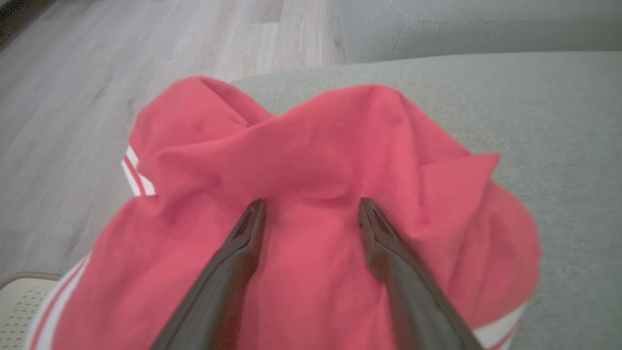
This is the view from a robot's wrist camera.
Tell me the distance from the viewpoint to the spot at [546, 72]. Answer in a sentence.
I'd estimate 20.8 cm.

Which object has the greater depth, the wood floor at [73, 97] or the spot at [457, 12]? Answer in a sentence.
That would be the wood floor at [73, 97].

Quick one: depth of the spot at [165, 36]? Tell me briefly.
About 100.0 cm.

